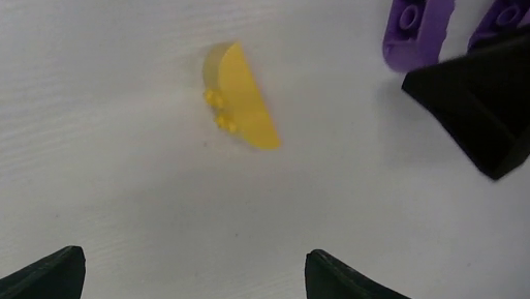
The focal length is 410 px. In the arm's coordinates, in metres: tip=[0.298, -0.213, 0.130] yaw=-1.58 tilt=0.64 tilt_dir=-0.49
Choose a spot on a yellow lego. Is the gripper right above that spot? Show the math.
Yellow lego: at (232, 95)
Where the gripper would land: (139, 184)
Offset right in the picture ≈ 0.047 m
Offset up in the picture ≈ 0.053 m
Picture right, in the arm's axes = (cos(yaw), sin(yaw)) = (cos(-1.58), sin(-1.58)) = (-0.009, -1.000)
Picture up, in the arm's axes = (-sin(yaw), cos(yaw)) = (1.000, -0.009)
Move = offset right × picture right + offset up × picture up = 0.047 × (-0.009, -1.000) + 0.053 × (1.000, -0.009) = (0.053, -0.047) m
Target = tip + move = (0.298, -0.213) + (0.053, -0.047) = (0.351, -0.260) m
Distance to move = √(0.053² + (-0.047)²) = 0.071 m
Lined up (within 0.02 m)? 0.071 ≥ 0.02, so no
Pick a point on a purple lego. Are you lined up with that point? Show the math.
Purple lego: at (423, 3)
Where the gripper would land: (139, 184)
Offset right in the picture ≈ 0.171 m
Offset up in the picture ≈ 0.107 m
Picture right, in the arm's axes = (cos(yaw), sin(yaw)) = (cos(-1.58), sin(-1.58)) = (-0.009, -1.000)
Picture up, in the arm's axes = (-sin(yaw), cos(yaw)) = (1.000, -0.009)
Move = offset right × picture right + offset up × picture up = 0.171 × (-0.009, -1.000) + 0.107 × (1.000, -0.009) = (0.105, -0.172) m
Target = tip + move = (0.298, -0.213) + (0.105, -0.172) = (0.403, -0.385) m
Distance to move = √(0.105² + (-0.172)²) = 0.202 m
Lined up (within 0.02 m)? 0.202 ≥ 0.02, so no
